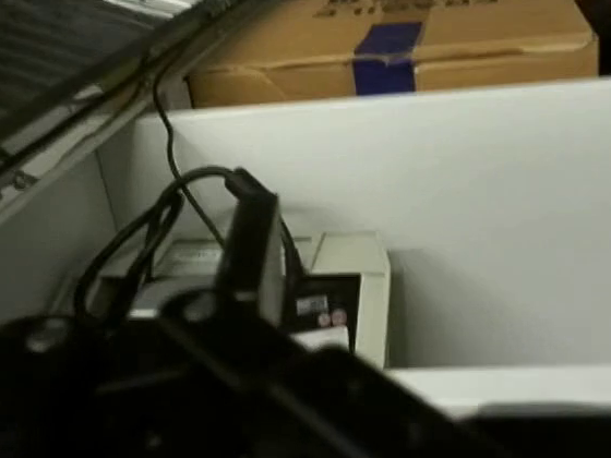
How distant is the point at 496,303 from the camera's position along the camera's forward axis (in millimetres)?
580

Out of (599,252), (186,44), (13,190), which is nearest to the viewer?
(13,190)

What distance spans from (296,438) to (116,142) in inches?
21.11

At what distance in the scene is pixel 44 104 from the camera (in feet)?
1.544

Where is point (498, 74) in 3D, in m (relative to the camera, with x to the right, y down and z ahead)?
(0.147, -0.118, 0.596)

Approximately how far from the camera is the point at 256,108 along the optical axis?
574mm

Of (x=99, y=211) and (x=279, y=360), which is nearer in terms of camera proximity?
(x=279, y=360)

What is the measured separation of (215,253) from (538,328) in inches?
9.45

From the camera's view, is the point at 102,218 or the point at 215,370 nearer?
the point at 215,370

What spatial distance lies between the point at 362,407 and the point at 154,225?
464 millimetres

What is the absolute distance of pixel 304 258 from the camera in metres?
0.536

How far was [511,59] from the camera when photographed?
1.934 ft

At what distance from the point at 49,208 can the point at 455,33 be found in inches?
13.77

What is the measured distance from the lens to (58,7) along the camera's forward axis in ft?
2.180

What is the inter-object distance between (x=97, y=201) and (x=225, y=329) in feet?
1.660

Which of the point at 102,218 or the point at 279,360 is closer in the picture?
the point at 279,360

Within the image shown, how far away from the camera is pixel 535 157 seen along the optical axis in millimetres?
536

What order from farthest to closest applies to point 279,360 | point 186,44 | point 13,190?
point 186,44, point 13,190, point 279,360

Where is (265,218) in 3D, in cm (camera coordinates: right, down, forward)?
(-0.7, -0.2, 14.5)

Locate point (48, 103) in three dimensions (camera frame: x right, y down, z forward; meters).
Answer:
(-0.147, -0.073, 0.472)

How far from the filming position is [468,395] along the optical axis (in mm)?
252

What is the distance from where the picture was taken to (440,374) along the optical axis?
0.266m
